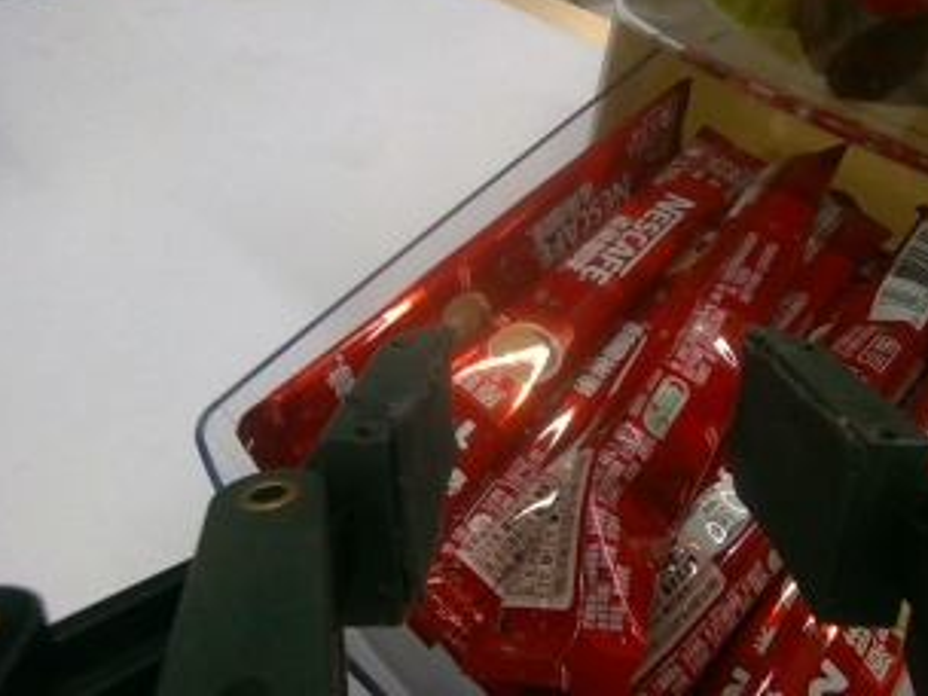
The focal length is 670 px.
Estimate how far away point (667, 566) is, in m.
0.11
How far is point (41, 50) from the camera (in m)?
0.31
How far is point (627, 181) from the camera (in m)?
0.18
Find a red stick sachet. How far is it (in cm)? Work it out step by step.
Location: (489, 270)
Endpoints: (457, 252), (500, 307)
Apparent span = sqrt((500 - 457)^2 + (307 - 252)^2) = 70 px
True span ≈ 1.6 cm
Distance from the camera = focal length * true span / apparent span = 670 * 1.6 / 70 = 15.3 cm
